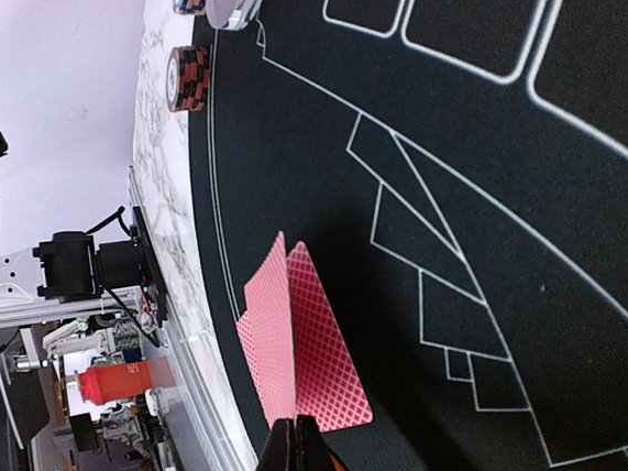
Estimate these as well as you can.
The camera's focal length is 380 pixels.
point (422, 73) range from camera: 7.7 cm
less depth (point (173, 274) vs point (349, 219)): point (349, 219)
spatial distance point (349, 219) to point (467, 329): 4.5 cm
